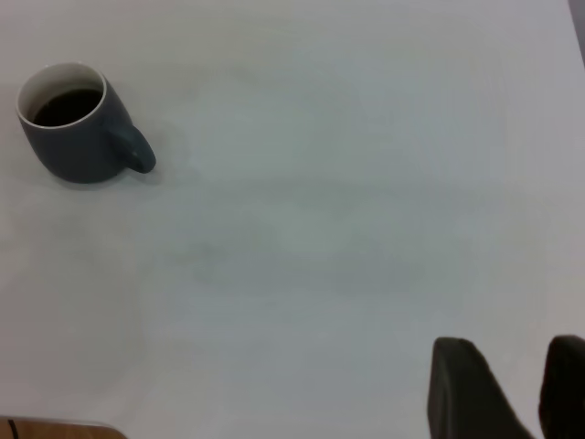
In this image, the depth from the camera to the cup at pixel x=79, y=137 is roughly 50.6 cm.
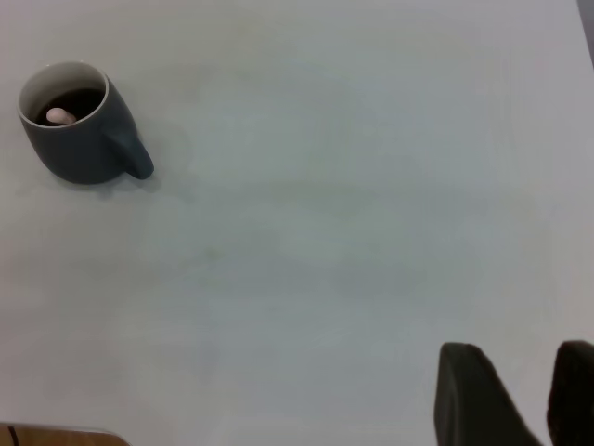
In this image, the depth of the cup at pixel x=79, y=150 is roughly 51.6 cm.
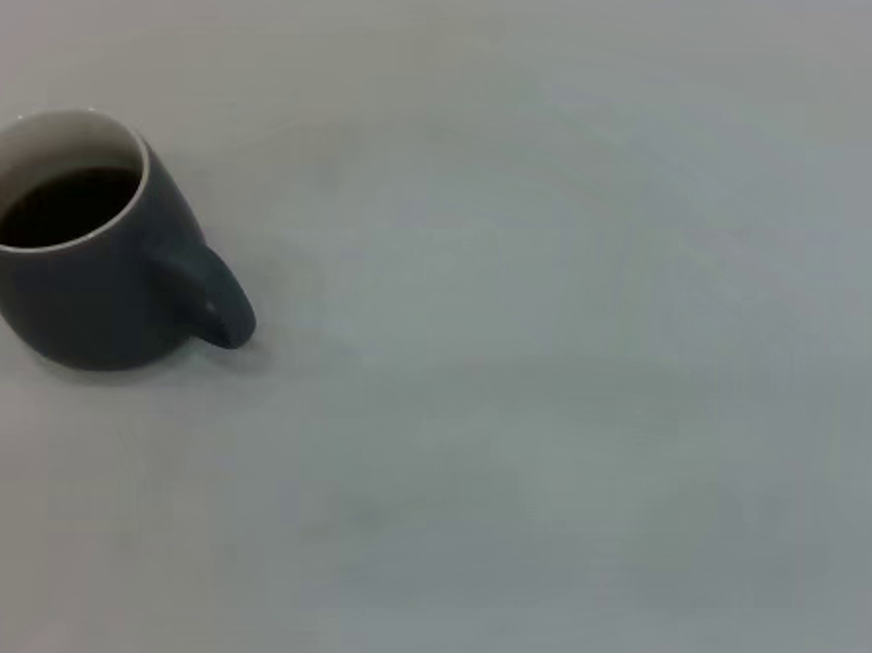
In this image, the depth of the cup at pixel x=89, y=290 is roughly 51.4 cm.
